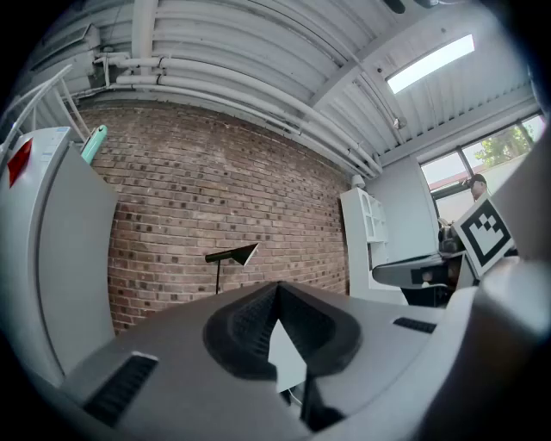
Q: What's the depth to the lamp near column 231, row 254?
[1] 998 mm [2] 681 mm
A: 2
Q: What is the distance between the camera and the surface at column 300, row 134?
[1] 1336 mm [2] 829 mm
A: 1
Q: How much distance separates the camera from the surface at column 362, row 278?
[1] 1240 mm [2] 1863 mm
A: 1
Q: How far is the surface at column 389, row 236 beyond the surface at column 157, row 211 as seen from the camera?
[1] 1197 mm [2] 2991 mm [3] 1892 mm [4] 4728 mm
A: 1
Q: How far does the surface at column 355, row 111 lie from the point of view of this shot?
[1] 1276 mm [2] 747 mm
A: 1
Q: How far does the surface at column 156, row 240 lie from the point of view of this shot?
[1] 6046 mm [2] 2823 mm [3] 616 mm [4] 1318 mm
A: 3
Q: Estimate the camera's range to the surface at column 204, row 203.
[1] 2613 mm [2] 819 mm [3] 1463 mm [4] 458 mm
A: 2
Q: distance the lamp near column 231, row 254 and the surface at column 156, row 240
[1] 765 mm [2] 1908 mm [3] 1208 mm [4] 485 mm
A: 4
